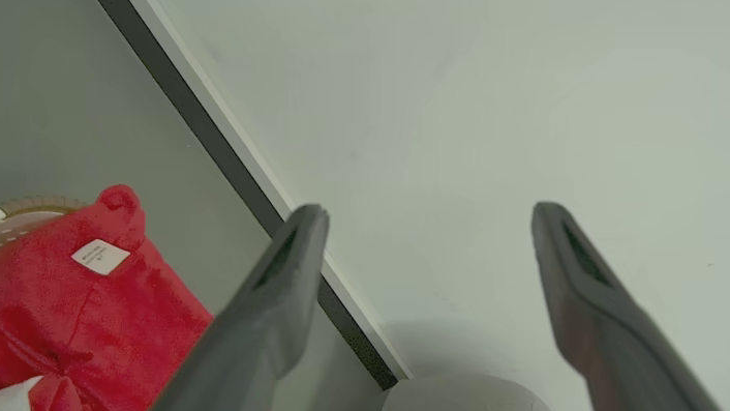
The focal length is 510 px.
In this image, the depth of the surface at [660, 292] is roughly 70 centimeters.
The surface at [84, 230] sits 40 centimeters from the camera.
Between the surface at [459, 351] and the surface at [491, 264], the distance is 21 centimeters.
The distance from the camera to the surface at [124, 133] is 63 centimeters.
